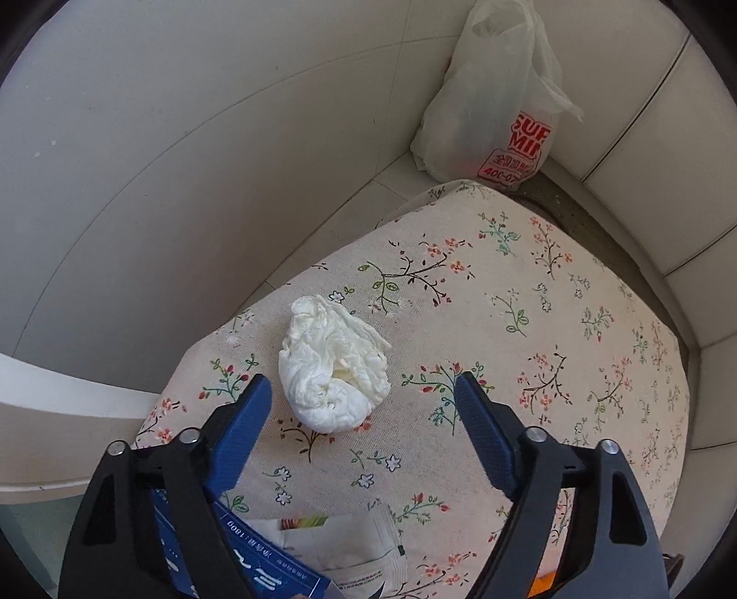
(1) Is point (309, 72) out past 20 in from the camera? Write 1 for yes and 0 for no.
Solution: 0
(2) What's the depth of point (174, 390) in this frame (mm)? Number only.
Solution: 140
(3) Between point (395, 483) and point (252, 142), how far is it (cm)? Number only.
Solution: 31.1
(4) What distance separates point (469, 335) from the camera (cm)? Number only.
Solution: 17.4
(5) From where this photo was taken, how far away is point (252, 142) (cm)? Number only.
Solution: 23.6
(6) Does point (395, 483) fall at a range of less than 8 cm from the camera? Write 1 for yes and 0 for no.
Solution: 0
